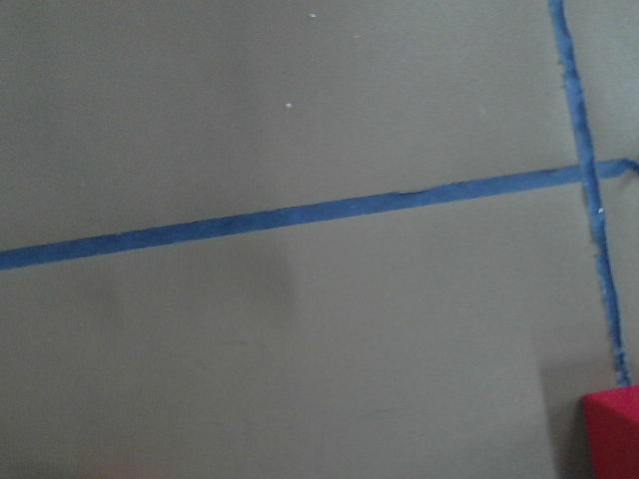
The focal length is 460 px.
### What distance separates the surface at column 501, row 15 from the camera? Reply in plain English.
I'd say 25.6 centimetres.

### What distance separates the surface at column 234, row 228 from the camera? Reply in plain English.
I'd say 25.0 centimetres.

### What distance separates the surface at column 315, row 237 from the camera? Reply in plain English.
I'd say 25.2 centimetres.

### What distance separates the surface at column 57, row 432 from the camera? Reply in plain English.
I'd say 24.5 centimetres.

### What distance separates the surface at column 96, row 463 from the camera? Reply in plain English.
I'd say 24.7 centimetres.

